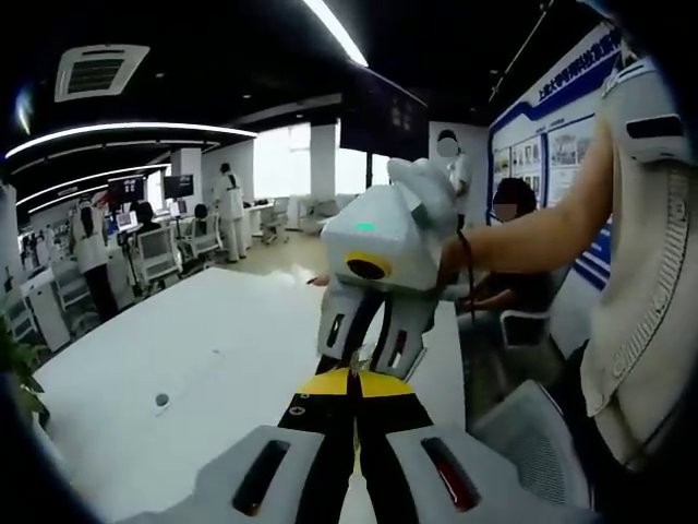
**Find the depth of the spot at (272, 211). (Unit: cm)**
~450.6 cm

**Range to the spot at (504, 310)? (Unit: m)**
~0.952 m

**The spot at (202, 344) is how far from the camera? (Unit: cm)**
~51.9 cm

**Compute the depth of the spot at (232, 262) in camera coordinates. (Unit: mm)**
~3432 mm

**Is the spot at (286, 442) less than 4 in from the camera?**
yes

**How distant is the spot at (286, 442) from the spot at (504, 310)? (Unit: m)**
~1.200 m

